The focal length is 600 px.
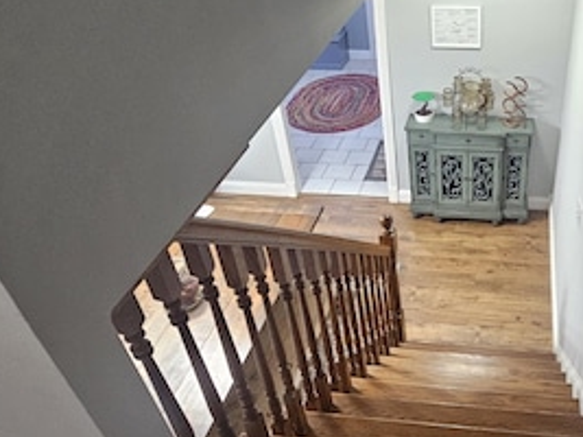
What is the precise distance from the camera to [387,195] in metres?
5.26

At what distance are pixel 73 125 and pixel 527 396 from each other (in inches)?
96.7

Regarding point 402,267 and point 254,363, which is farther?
point 402,267

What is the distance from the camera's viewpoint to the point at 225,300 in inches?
155

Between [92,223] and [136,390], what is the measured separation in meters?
0.38

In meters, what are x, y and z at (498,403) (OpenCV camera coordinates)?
(0.99, 0.89, 2.70)

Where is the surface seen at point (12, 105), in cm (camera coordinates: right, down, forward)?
(-35, -14, 92)

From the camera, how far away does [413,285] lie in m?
4.30

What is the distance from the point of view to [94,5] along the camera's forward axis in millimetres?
1075

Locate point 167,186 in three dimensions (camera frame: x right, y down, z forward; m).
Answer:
(-0.23, -0.06, 1.31)

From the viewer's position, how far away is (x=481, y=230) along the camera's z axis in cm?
470

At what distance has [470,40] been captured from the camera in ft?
14.0

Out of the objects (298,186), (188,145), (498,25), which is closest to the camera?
(188,145)

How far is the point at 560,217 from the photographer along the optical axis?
386cm

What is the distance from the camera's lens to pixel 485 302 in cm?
404

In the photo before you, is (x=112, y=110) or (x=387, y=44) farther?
(x=387, y=44)

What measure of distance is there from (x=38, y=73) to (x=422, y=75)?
13.0ft

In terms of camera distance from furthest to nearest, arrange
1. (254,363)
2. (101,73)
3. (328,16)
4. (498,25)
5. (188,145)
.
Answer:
(498,25) → (254,363) → (328,16) → (188,145) → (101,73)

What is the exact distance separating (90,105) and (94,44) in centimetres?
10

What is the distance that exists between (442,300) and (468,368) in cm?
109

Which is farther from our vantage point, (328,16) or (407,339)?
(407,339)

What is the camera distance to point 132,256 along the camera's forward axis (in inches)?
47.9

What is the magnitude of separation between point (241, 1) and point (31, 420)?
1011 mm
